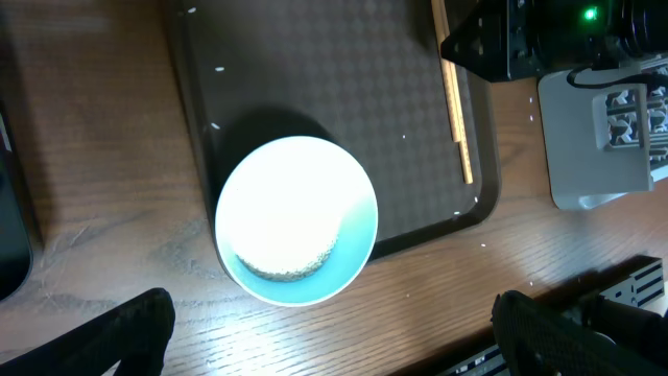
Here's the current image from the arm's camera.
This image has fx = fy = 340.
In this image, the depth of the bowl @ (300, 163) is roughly 26 centimetres.
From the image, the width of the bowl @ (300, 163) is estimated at 12 centimetres.
